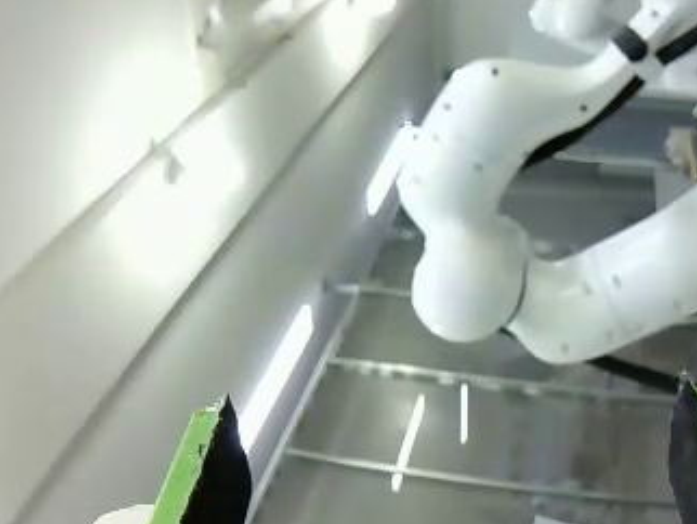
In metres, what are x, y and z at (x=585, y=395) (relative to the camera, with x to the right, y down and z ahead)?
(1.183, 0.683, 3.851)

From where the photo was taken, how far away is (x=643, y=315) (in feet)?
2.513

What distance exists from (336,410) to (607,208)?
2145 mm

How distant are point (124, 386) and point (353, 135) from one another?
213.7 centimetres

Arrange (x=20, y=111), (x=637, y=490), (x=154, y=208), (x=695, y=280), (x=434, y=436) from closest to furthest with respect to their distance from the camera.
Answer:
1. (x=695, y=280)
2. (x=20, y=111)
3. (x=154, y=208)
4. (x=637, y=490)
5. (x=434, y=436)

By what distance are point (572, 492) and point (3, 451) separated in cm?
247.5

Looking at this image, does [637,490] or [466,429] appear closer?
[637,490]

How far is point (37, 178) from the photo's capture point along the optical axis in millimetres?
1877

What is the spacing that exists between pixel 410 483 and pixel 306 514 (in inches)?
19.54

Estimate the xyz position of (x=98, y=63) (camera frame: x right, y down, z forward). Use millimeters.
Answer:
(-682, -526, 2036)

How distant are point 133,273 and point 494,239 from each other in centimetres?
175.6

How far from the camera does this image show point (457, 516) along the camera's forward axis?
342.7 centimetres

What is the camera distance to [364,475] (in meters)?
3.625

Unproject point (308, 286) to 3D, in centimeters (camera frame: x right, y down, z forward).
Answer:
(-18.7, 11.7, 368.5)

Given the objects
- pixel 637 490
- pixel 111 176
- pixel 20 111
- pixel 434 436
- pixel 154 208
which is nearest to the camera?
pixel 20 111

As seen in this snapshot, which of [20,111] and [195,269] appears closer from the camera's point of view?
[20,111]

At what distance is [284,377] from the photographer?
3470 mm

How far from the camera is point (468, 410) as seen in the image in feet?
12.695

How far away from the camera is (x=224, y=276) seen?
2.900 meters

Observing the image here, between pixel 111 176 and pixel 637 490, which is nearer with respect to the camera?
pixel 111 176

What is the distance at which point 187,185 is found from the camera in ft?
8.447

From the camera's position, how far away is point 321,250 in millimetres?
3799

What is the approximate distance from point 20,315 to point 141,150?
2.188 ft
